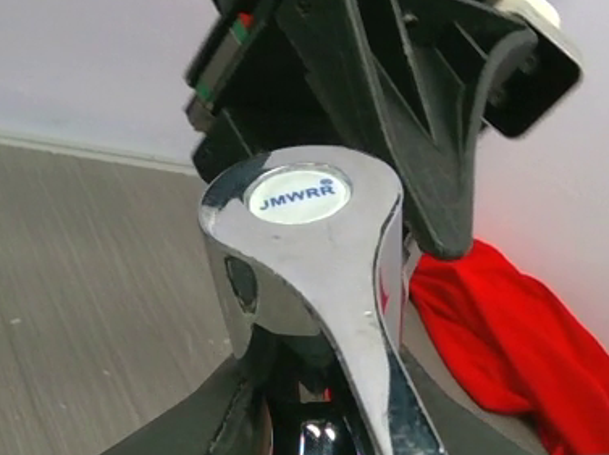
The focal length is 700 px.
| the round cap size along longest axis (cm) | 1.6 |
